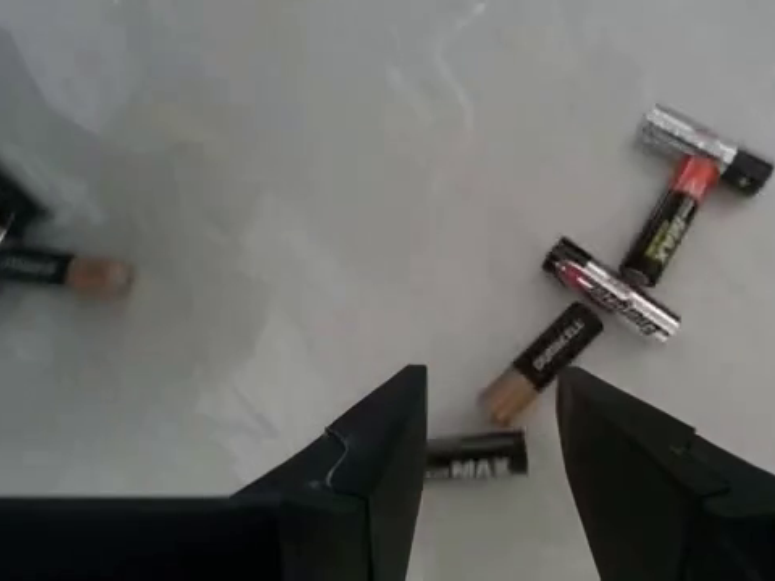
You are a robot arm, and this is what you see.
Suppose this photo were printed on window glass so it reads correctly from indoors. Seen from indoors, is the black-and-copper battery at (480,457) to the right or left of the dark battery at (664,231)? Left.
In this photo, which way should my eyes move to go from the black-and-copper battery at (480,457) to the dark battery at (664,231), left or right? Right.
